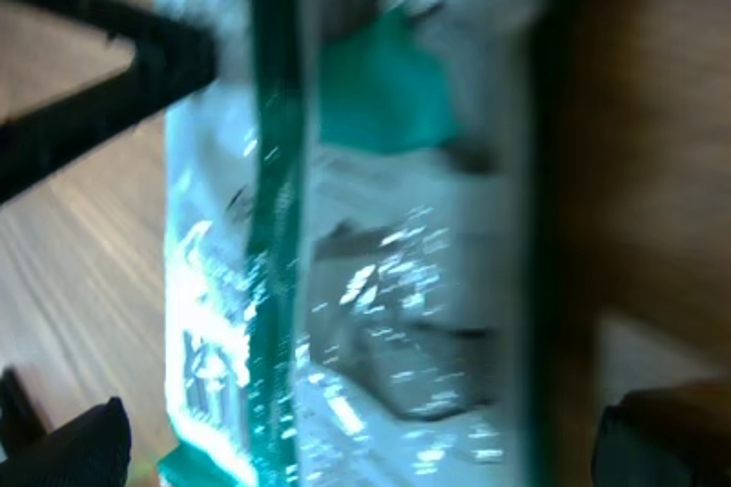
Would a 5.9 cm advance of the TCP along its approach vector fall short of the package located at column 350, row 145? No.
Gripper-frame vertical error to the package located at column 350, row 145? Up: 3.7 cm.
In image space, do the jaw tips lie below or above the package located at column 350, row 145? Below.
